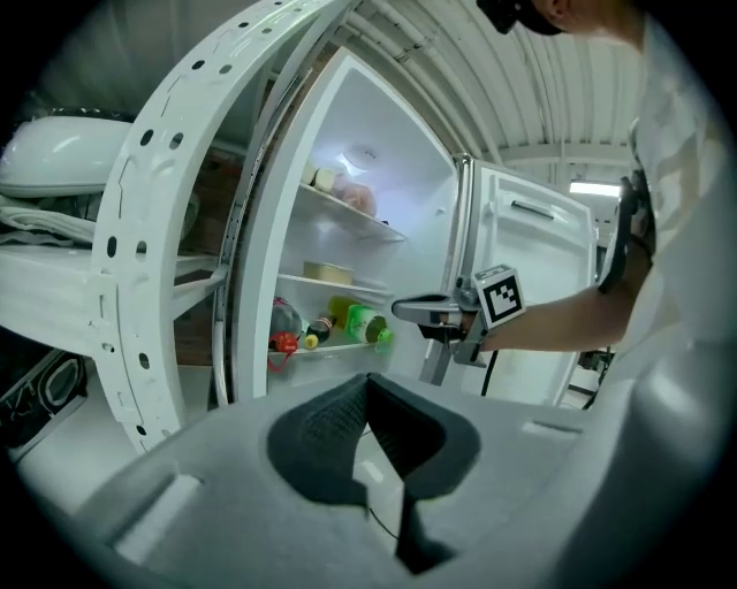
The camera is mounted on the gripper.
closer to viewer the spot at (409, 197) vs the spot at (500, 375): the spot at (500, 375)
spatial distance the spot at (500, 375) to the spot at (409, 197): 65 centimeters
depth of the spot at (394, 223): 61 centimeters
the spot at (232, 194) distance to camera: 50 centimeters
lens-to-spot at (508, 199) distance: 36 centimeters
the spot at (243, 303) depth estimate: 18 centimeters
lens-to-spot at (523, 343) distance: 20 centimeters
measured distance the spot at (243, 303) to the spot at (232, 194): 61 centimeters
